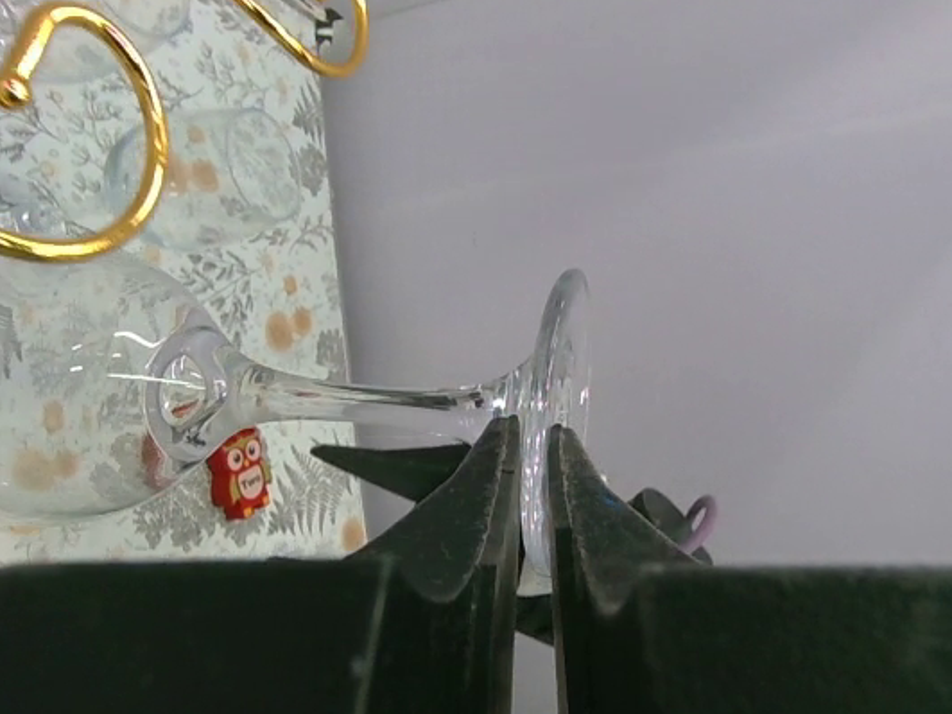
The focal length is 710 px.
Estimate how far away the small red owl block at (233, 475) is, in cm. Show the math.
Actual span ≈ 5.0 cm
Opposite edges: (212, 478), (269, 470)
Span in pixels = √((269 - 212)² + (478 - 470)²) = 58 px
Depth = focal length × actual span / span in pixels = 710 × 5.0 / 58 = 61.2 cm
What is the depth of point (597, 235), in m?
0.750
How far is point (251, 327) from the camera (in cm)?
64.7
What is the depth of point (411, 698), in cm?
5.1
